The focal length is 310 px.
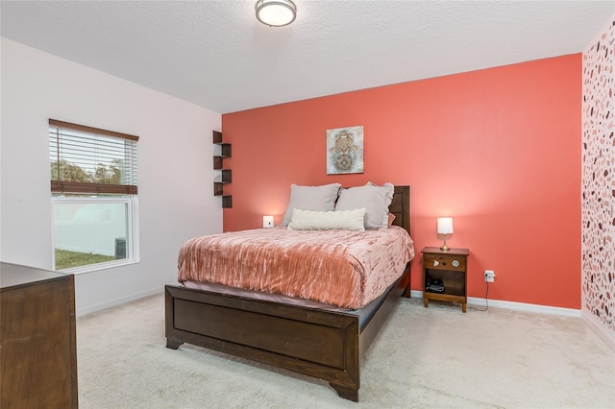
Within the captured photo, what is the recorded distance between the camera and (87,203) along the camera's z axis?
3.20 m

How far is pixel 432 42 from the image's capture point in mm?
2637

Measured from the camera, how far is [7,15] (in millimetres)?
2238

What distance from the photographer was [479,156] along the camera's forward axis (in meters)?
3.24

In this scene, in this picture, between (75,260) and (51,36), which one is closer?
(51,36)

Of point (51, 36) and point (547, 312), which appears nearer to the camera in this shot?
point (51, 36)

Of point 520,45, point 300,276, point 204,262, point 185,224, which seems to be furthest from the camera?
point 185,224

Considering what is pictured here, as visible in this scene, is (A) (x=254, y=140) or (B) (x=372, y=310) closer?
(B) (x=372, y=310)

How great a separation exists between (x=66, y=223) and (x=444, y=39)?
12.6ft

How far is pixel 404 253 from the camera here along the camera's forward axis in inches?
117

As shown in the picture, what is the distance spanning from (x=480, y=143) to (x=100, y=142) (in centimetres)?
397

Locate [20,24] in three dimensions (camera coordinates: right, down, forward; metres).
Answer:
(-2.16, -1.36, 2.35)

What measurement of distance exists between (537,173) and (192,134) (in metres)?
4.08

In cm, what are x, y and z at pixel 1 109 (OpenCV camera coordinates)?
(-248, -77, 252)

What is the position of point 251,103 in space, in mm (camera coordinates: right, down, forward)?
(-774, -1397, 4289)

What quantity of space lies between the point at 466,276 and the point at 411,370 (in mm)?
1439

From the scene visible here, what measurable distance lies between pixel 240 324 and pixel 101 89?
2.86m

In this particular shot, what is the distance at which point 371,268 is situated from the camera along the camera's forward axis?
6.35ft

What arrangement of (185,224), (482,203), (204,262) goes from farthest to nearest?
(185,224) > (482,203) > (204,262)

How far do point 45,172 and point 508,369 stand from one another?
13.0ft

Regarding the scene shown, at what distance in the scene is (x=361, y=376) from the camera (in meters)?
1.93

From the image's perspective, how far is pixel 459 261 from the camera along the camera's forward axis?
3.01 metres

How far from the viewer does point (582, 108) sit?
2846mm
